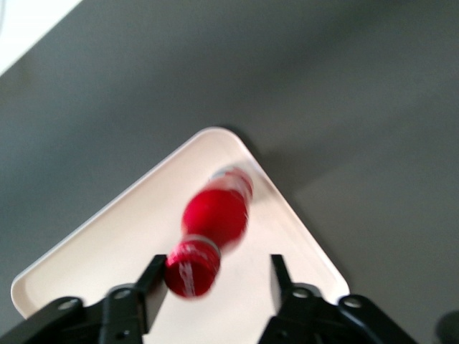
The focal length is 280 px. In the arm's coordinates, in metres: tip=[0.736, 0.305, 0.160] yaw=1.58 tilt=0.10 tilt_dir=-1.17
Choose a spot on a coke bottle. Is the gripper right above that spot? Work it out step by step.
Coke bottle: at (207, 232)
Spot straight below the gripper: (215, 267)
Gap right in the image ≈ -0.006 m
Gap up in the image ≈ 0.017 m
Image right, in the arm's axes = (cos(yaw), sin(yaw)) = (cos(1.58), sin(1.58)) = (-0.009, 1.000)
Image up, in the arm's axes = (-sin(yaw), cos(yaw)) = (-1.000, -0.009)
Move = gap right × image right + gap up × image up = -0.006 × (-0.009, 1.000) + 0.017 × (-1.000, -0.009) = (-0.017, -0.006) m
New position = tip + move = (0.736, 0.305) + (-0.017, -0.006) = (0.719, 0.299) m
Distance to move = √((-0.017)² + (-0.006)²) = 0.018 m
Lined up (within 0.02 m)? 0.018 < 0.02, so yes
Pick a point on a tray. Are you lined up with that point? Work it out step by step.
Tray: at (107, 244)
Spot straight below the gripper: (215, 267)
Gap right in the image ≈ -0.165 m
Gap up in the image ≈ -0.063 m (measured in the arm's xy plane; from this camera angle, the point appears above the landing spot)
Image right, in the arm's axes = (cos(yaw), sin(yaw)) = (cos(1.58), sin(1.58)) = (-0.009, 1.000)
Image up, in the arm's axes = (-sin(yaw), cos(yaw)) = (-1.000, -0.009)
Move = gap right × image right + gap up × image up = -0.165 × (-0.009, 1.000) + (-0.063) × (-1.000, -0.009) = (0.064, -0.164) m
New position = tip + move = (0.736, 0.305) + (0.064, -0.164) = (0.800, 0.141) m
Distance to move = √(0.064² + (-0.164)²) = 0.176 m
Lined up (within 0.02 m)? 0.176 ≥ 0.02, so no
